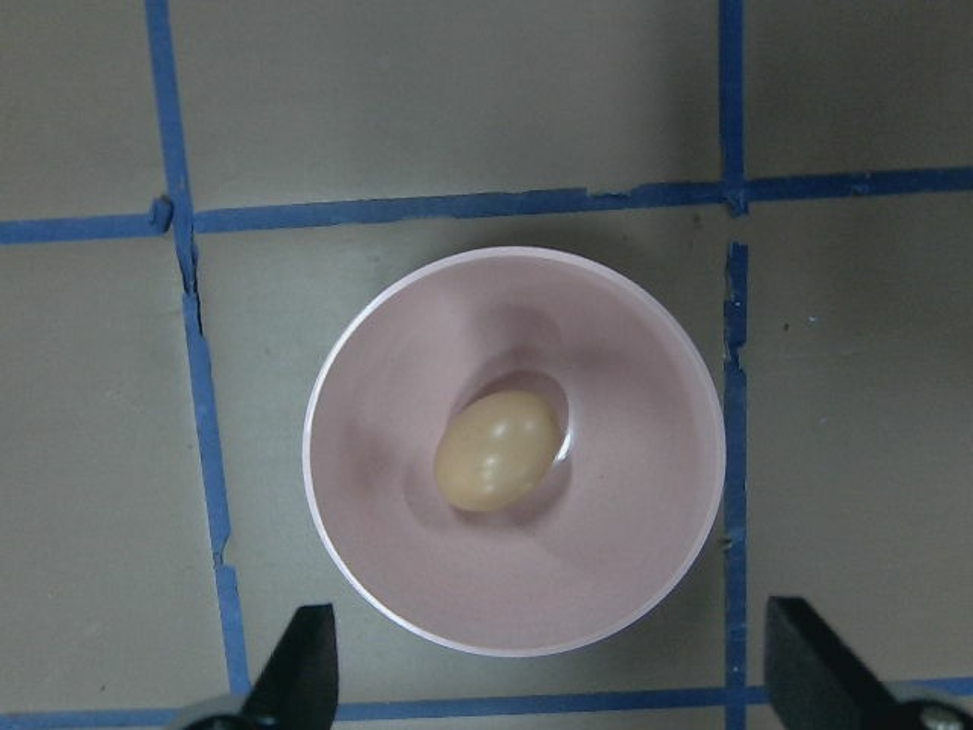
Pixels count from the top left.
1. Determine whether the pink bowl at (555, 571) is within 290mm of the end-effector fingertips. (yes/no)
yes
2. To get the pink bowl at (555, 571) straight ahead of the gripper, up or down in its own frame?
down
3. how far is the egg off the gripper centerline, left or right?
10mm left
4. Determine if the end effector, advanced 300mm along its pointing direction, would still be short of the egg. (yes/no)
no
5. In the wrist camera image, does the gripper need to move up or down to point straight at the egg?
up
